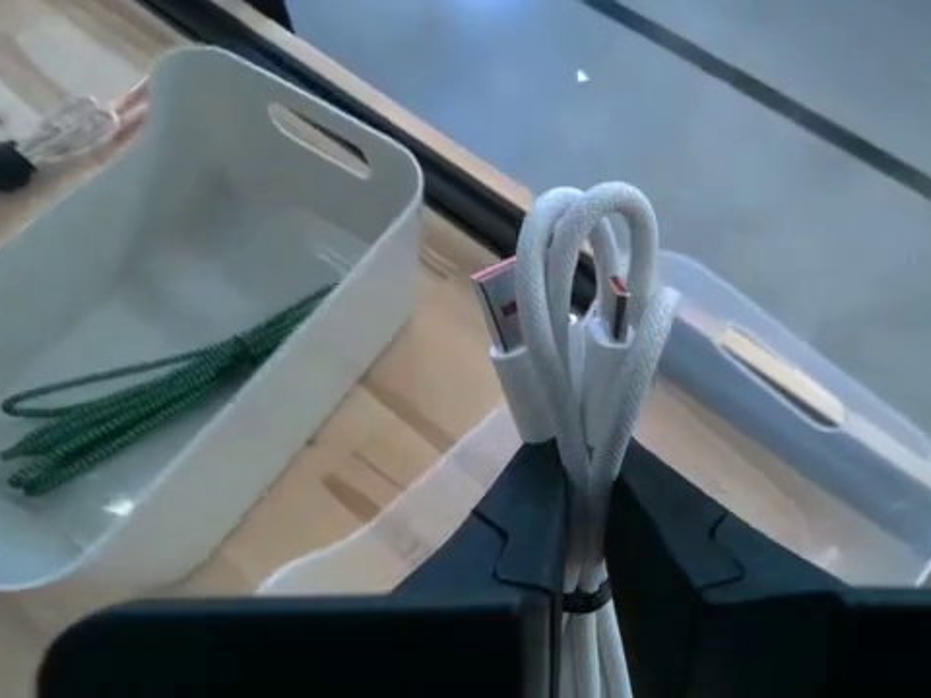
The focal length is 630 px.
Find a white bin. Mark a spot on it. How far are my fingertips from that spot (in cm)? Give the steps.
Where the fingertips would meet: pixel (587, 458), depth: about 10.9 cm
White bin: pixel (225, 220), depth: about 32.2 cm
Ahead = object depth - fingertip depth = 32.2 - 10.9 = 21.3 cm
Right of the fingertips: about -16.6 cm
Down from the fingertips: about -8.6 cm
Distance = sqrt(ahead^2 + right^2 + down^2) = sqrt(21.3^2 + (-16.6)^2 + (-8.6)^2) = 28.3 cm
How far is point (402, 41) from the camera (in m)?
1.687
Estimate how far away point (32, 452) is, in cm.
25.6
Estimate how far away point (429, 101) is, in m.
1.599
